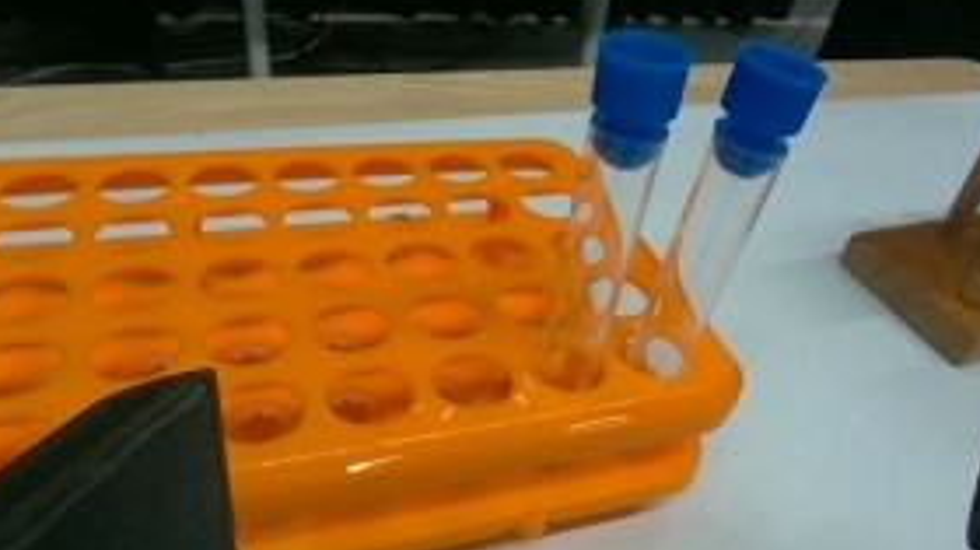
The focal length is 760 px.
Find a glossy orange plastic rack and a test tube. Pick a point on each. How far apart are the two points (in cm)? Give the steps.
Glossy orange plastic rack: pixel (12, 285), depth ≈ 17.2 cm
Test tube: pixel (778, 82), depth ≈ 12.8 cm
Difference across the image ≈ 16.3 cm
Depth difference = 17.2 - 12.8 = 4.4 cm
Straight-line distance = √(difference across the image² + depth difference²) = √(16.3² + 4.4²) = 16.9 cm
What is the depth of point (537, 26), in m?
2.205
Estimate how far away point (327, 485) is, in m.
0.150
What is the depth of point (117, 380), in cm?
15.8
